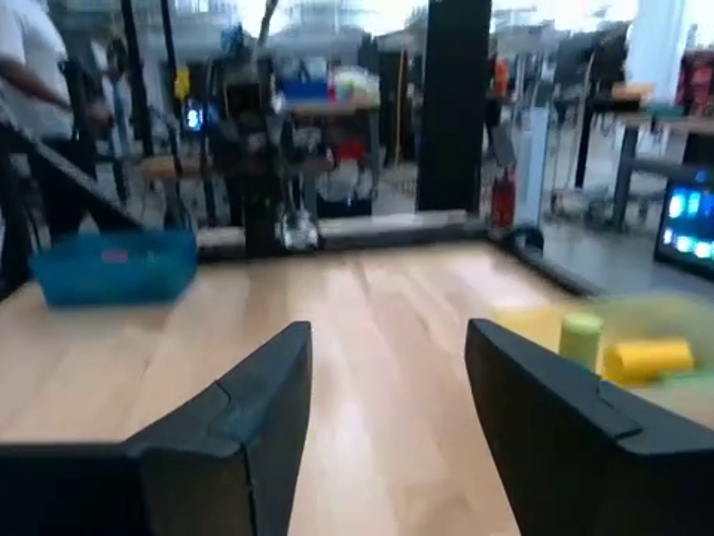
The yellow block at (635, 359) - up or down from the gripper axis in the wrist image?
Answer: Down.
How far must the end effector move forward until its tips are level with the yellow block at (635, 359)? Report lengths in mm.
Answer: 255 mm.
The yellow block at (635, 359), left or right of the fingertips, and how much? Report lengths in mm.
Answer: 235 mm to the right.
